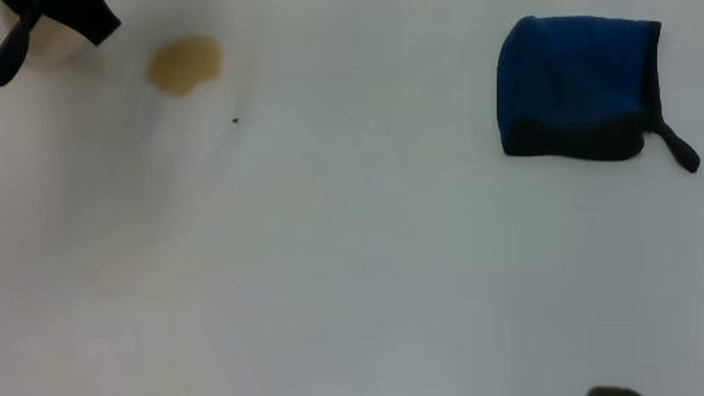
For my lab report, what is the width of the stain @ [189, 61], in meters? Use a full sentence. Edge to edge, the stain @ [189, 61] spans 0.054 meters.
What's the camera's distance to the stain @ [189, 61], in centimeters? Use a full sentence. The stain @ [189, 61] sits 62.7 centimeters from the camera.
